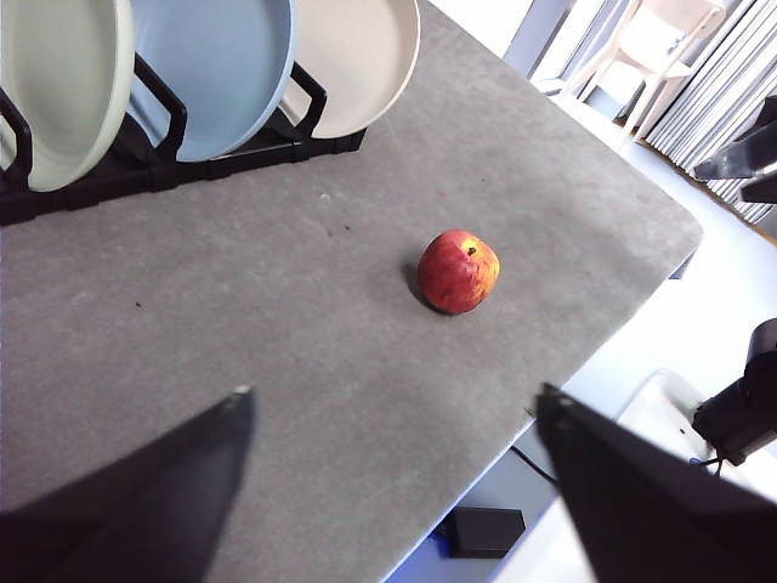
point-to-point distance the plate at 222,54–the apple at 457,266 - 28.3 centimetres
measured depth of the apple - 48.6 centimetres
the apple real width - 6.9 centimetres
